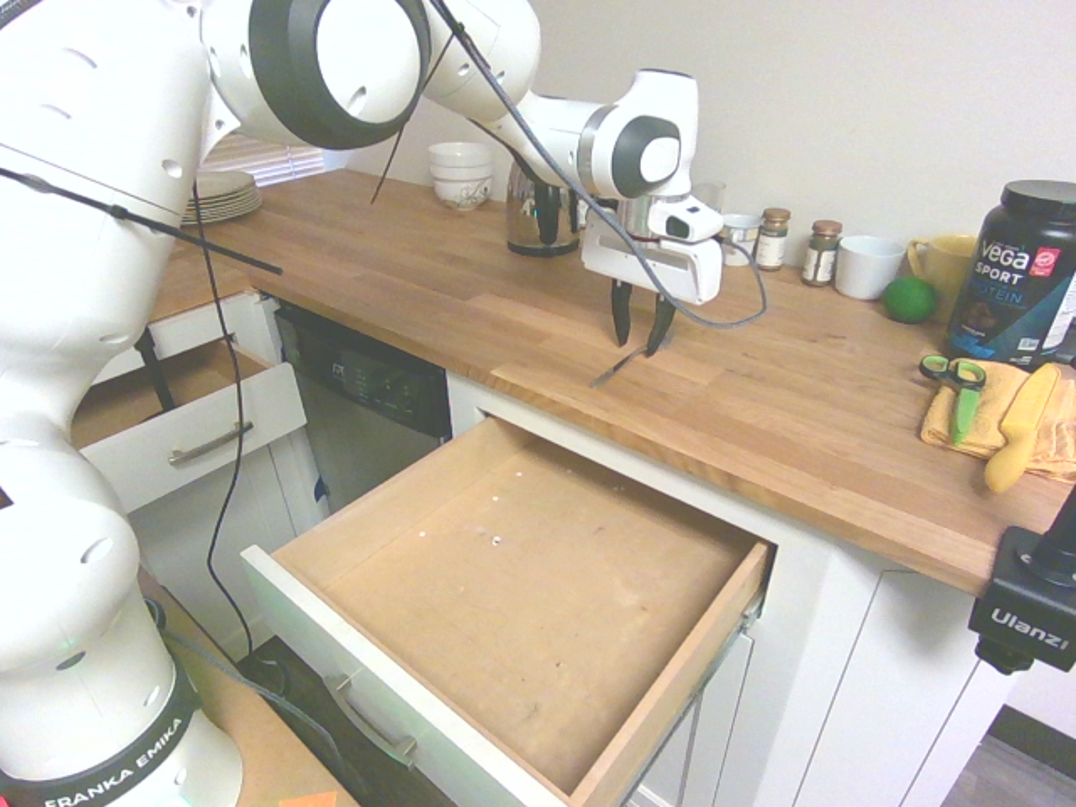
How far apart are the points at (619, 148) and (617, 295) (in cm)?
25.3
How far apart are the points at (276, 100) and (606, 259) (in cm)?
56.5
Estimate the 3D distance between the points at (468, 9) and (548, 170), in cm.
29.0
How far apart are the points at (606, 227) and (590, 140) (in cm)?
18.2
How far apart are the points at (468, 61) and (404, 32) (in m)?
0.13
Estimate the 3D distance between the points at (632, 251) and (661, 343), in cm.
13.0
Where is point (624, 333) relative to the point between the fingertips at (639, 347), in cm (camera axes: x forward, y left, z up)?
0.7, 2.0, 2.0
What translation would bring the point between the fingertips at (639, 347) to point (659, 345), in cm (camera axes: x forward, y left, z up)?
-3.2, -2.2, 0.0
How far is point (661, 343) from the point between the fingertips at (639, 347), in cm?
3.9
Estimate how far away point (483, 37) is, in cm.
47.6
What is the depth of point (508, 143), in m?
0.72
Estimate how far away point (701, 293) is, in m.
0.79
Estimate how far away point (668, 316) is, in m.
0.86
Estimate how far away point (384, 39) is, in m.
0.36
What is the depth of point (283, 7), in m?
0.34
